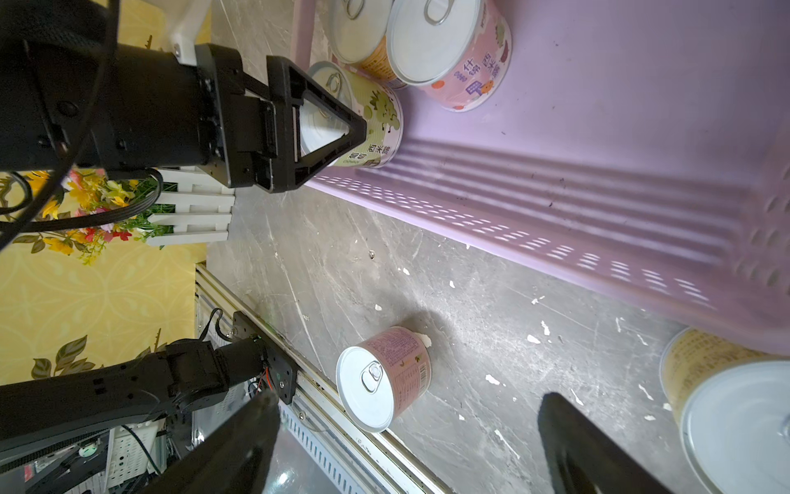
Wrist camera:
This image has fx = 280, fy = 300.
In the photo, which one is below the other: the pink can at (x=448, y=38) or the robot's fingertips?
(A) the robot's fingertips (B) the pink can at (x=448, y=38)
(A)
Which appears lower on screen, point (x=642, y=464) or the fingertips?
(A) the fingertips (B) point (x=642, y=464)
(B)
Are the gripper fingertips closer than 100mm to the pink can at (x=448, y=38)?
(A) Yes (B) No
(B)
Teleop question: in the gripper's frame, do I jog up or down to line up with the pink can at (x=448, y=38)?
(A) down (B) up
(B)
